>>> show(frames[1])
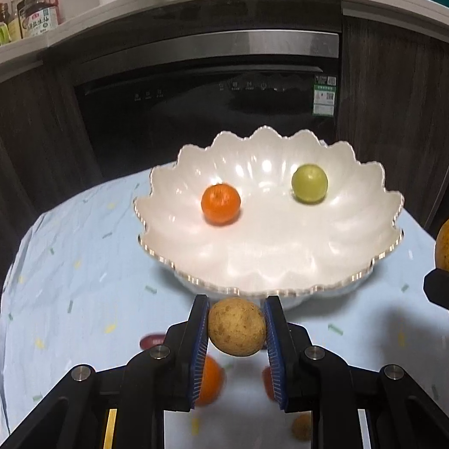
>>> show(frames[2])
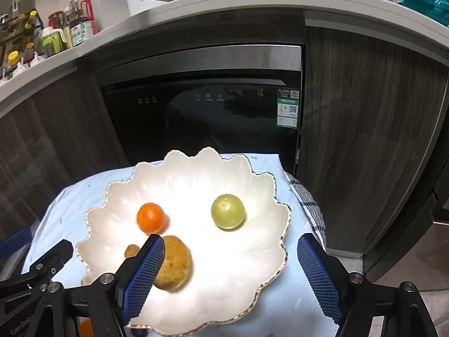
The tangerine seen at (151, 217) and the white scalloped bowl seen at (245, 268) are 148 mm apart.
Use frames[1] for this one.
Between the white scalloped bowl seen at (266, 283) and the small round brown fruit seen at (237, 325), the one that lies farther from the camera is the white scalloped bowl.
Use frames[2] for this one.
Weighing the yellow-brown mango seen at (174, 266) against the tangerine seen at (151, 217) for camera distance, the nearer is the yellow-brown mango.
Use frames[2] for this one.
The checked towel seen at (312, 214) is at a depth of 302 mm.
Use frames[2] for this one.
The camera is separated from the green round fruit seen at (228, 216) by 269 mm.
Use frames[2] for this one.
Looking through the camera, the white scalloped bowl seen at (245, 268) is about 237 mm away.
